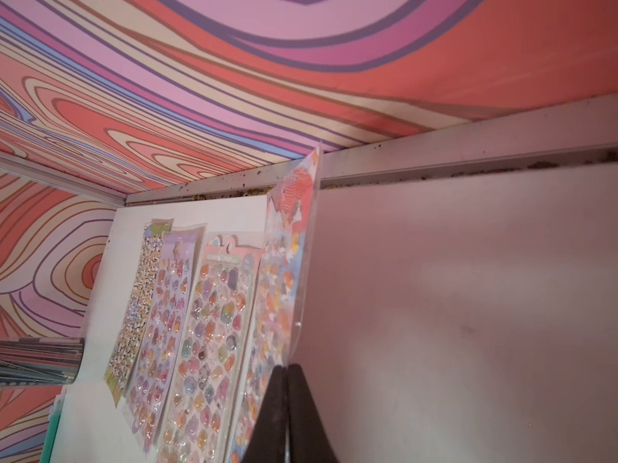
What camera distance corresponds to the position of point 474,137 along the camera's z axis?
14.6 cm

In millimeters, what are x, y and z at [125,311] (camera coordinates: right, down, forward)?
(-293, 119, 390)

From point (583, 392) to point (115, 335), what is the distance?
503 mm

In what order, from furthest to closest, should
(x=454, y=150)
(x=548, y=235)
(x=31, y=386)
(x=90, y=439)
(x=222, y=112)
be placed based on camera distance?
(x=31, y=386), (x=90, y=439), (x=222, y=112), (x=454, y=150), (x=548, y=235)

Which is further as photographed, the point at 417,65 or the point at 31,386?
the point at 31,386

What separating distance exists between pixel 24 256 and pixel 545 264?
85.2cm

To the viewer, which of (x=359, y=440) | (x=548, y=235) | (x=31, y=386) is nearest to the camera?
(x=548, y=235)

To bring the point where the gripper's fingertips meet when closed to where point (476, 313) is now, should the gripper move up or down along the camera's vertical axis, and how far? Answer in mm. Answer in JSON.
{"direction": "up", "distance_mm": 20}

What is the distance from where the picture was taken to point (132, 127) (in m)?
0.254

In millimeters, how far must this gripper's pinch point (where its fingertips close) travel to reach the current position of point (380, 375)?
53

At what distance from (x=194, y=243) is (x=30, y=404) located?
68.3 cm

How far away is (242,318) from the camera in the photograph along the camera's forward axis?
0.202 m

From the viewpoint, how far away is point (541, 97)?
12.9 centimetres

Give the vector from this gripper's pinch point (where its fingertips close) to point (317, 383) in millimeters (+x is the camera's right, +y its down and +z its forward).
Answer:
(11, 28, 51)

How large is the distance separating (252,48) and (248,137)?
0.292ft

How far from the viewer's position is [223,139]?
234 millimetres

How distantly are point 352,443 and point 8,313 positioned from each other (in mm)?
794

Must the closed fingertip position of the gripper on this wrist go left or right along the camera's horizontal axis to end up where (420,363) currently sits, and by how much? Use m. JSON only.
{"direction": "right", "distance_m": 0.055}

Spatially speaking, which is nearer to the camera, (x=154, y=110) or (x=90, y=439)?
(x=154, y=110)

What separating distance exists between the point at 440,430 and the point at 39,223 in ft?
2.689

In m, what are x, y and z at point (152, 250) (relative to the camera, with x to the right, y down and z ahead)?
(-0.237, 0.027, 0.374)

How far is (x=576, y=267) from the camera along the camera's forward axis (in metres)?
0.097

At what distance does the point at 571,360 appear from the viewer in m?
0.092

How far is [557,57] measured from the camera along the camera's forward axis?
0.112 meters

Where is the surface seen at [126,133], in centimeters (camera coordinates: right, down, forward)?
(-20.2, -10.1, 27.1)

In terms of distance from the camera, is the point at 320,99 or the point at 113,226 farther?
the point at 113,226

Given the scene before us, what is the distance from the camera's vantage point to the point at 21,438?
541 millimetres
